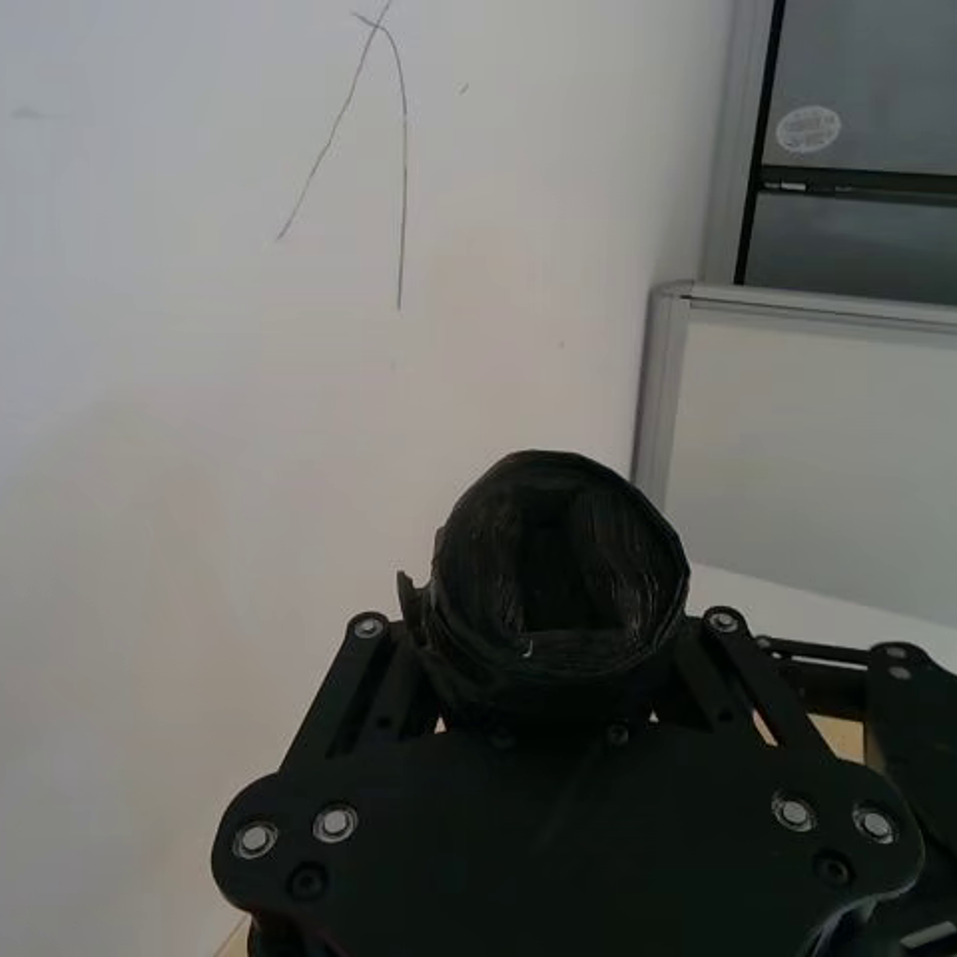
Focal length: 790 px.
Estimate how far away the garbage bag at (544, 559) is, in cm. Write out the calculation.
Physical size ~ 5.0 cm
Opposite edges: (544, 451), (544, 728)
Size in pixels = 728 - 451 = 277 px
Depth = focal length * physical size / size in pixels = 790 * 5.0 / 277 = 14.3 cm
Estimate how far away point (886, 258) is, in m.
1.24
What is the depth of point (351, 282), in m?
0.34
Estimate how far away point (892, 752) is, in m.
0.21
